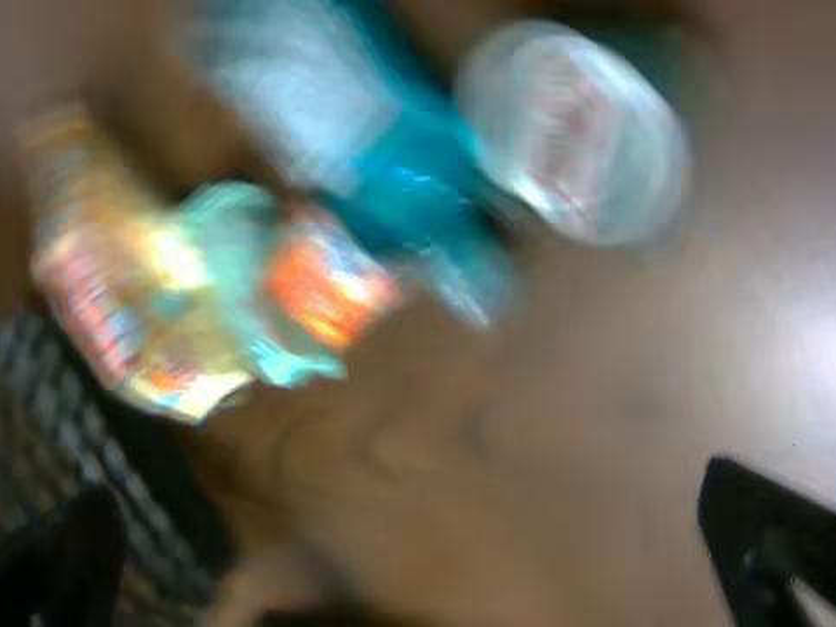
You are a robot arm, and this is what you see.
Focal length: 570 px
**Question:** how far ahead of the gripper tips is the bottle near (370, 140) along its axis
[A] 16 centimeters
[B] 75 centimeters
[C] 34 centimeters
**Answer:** A

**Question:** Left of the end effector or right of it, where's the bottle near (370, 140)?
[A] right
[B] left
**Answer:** B

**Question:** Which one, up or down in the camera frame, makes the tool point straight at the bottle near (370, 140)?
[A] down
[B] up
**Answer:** B

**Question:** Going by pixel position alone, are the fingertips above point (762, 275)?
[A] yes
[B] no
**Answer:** B

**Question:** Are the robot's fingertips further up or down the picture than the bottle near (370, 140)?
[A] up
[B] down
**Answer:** B

